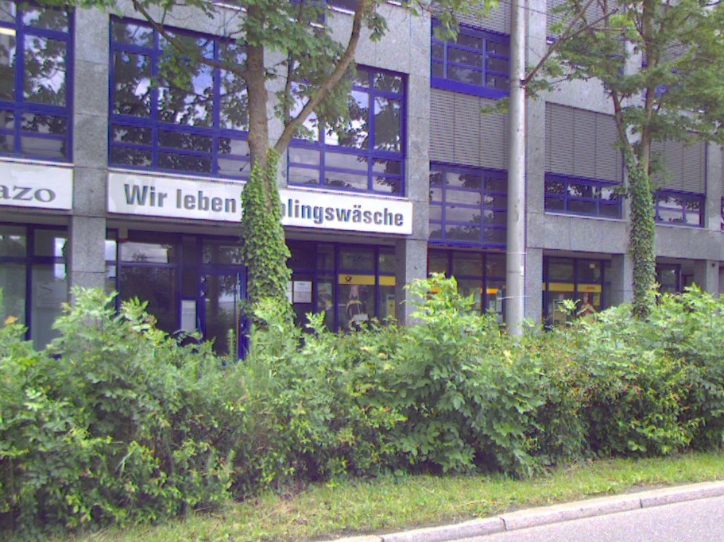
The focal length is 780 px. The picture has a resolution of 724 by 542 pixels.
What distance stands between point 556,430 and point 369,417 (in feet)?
7.47

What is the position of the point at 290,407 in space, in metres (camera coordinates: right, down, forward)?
(-0.53, 0.95, 5.64)

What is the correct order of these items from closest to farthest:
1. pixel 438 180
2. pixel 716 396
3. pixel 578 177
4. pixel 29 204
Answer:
pixel 716 396
pixel 29 204
pixel 438 180
pixel 578 177

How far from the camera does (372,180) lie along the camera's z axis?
18.0m

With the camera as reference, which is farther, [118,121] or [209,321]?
[209,321]

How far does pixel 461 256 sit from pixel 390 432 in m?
22.3

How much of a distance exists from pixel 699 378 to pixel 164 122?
11052mm

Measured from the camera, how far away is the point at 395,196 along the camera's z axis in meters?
17.9

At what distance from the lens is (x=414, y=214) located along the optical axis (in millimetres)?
18412

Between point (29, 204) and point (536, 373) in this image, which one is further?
point (29, 204)

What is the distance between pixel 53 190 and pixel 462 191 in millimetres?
10138

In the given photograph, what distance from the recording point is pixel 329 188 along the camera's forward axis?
17.2 meters

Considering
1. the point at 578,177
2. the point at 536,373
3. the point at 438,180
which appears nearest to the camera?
the point at 536,373

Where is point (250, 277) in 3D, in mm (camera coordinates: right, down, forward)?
(-1659, 91, 11612)

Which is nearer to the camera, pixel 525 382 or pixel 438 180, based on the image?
pixel 525 382

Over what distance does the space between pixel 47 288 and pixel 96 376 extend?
12548mm

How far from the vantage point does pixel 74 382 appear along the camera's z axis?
5.11 metres

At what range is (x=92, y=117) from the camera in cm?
1443

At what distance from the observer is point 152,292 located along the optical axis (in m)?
17.7

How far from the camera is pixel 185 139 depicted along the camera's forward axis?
15522 mm

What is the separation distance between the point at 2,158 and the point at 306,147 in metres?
6.21

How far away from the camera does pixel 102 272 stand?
687 inches

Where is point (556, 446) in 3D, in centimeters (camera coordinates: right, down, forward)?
(186, 162, 751)
